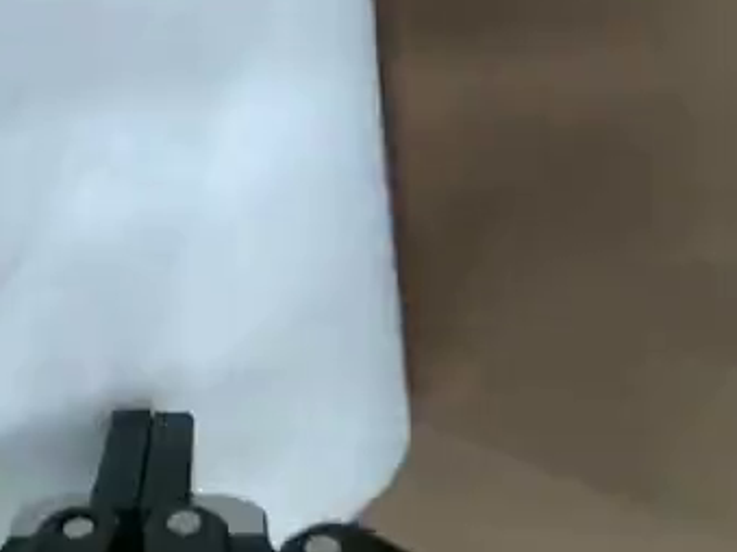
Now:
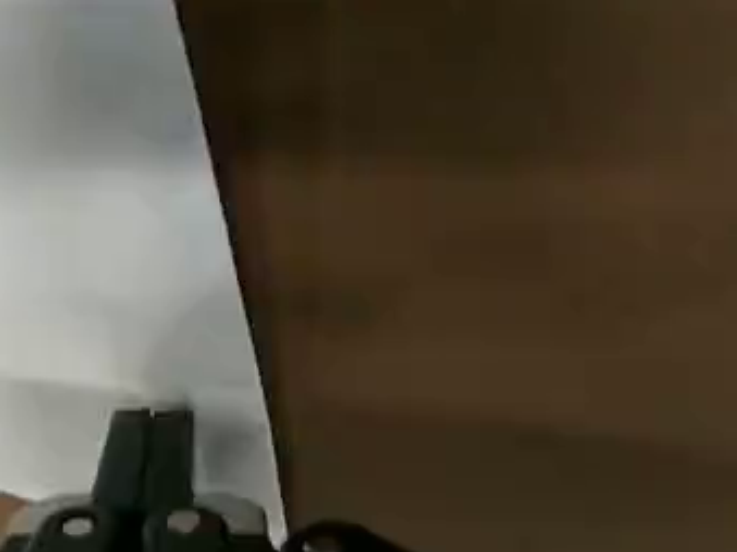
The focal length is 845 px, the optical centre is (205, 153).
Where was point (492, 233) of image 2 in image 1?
[535, 233]
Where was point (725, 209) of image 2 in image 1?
[652, 226]
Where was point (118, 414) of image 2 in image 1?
on the gripper
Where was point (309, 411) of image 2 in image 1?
[431, 329]
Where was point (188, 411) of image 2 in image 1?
on the gripper
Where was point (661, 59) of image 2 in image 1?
[620, 150]
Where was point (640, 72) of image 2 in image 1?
[610, 156]
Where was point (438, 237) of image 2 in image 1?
[506, 234]
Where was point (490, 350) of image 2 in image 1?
[534, 295]
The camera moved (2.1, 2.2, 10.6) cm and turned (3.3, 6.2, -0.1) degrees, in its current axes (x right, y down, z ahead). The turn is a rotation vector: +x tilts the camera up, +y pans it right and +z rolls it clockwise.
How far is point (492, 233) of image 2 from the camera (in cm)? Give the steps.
Match in image 1: (535, 233)
Lens distortion: small
Corrected for the turn = (535, 233) rotated by (-3.3, -6.2, 0.1) degrees = (435, 279)
Disparity in x = 435 - 492 = -57 px
Pixels from centre = 435 - 205 = 230 px
Depth = (focal length · move right - pixels from centre · move ahead) / disparity = (845 · 2.1 - 230 · 10.6) / (-57) = (1774.5 - 2438) / (-57) = -663.5 / (-57) = 11.6 cm
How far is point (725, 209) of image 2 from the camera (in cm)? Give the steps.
Match in image 1: (652, 226)
Lens distortion: small
Corrected for the turn = (652, 226) rotated by (-3.3, -6.2, 0.1) degrees = (543, 271)
Disparity in x = 543 - 725 = -182 px
Pixels from centre = 543 - 205 = 338 px
Depth = (focal length · move right - pixels from centre · move ahead) / disparity = (845 · 2.1 - 338 · 10.6) / (-182) = (1774.5 - 3582.8) / (-182) = -1808.3 / (-182) = 9.9 cm
